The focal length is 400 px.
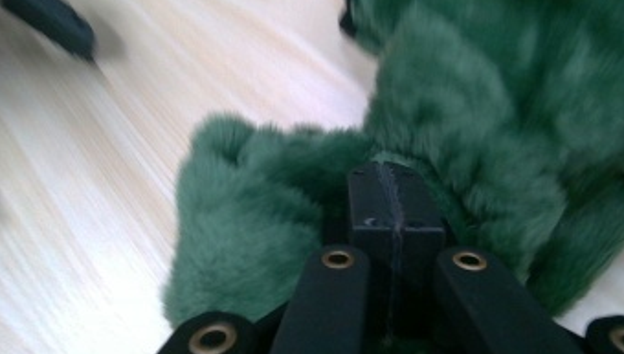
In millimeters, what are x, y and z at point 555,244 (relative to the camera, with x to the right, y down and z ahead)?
(60, 17, 94)

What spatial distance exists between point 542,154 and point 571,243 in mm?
25

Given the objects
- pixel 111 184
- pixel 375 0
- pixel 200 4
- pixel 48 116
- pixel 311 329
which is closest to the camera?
pixel 311 329

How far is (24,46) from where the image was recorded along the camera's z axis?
208 millimetres

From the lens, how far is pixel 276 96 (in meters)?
0.17

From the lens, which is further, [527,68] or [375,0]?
[375,0]

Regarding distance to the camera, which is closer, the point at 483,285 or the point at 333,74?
the point at 483,285

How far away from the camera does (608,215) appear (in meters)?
0.11

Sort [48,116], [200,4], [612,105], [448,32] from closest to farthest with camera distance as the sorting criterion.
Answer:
[612,105], [448,32], [48,116], [200,4]

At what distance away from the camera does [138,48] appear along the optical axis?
0.20 m

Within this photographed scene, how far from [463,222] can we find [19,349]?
5.70 inches

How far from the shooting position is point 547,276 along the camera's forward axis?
9.4 centimetres

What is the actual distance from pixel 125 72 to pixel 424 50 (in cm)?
14.7

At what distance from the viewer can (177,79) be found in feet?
0.61

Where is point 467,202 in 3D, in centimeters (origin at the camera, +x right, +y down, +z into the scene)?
(3.5, 0.6, 8.8)

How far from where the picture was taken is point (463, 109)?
0.344 feet

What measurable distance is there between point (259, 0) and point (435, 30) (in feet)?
0.41

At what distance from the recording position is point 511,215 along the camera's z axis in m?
0.08

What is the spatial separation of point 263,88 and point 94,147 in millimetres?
74

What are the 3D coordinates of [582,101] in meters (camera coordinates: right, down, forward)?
(0.067, -0.019, 0.093)

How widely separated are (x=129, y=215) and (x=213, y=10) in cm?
11.3

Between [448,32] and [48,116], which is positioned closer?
[448,32]

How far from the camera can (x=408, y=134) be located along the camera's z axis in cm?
9.5
